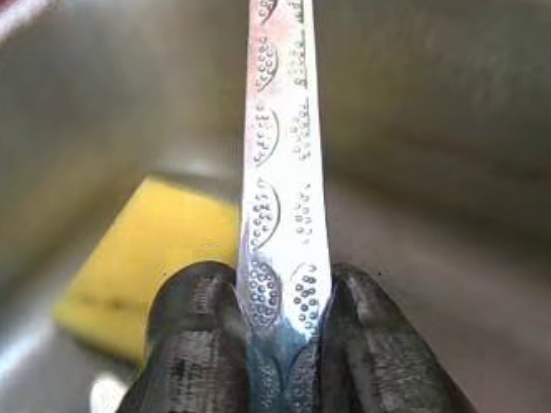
Which object has the greater depth, the spot at pixel (287, 397) or the spot at pixel (95, 148)? Reply in plain English.
Answer:
the spot at pixel (95, 148)
Which sits closer to the camera, the spot at pixel (515, 110) or the silver utensil seen at (284, 100), in this frame? Reply in plain English.
Answer:
That would be the silver utensil seen at (284, 100).
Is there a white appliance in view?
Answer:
No
